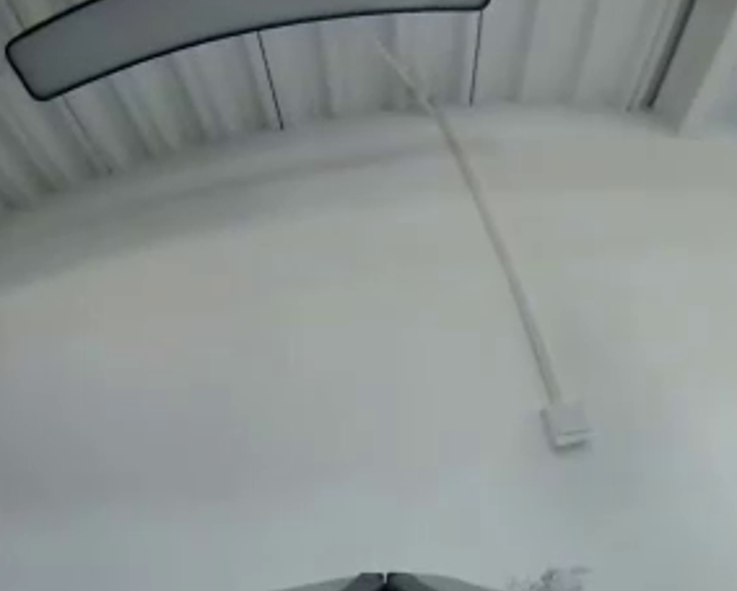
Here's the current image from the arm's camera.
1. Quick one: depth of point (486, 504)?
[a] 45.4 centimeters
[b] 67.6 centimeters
b
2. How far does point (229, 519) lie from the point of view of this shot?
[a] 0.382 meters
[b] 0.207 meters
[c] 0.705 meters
c
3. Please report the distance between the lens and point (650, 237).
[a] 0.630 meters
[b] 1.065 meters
b
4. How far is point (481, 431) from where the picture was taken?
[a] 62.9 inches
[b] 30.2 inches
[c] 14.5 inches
b
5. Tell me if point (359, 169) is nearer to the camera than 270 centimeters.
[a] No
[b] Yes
b
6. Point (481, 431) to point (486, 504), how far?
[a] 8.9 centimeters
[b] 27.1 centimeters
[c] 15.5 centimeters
c
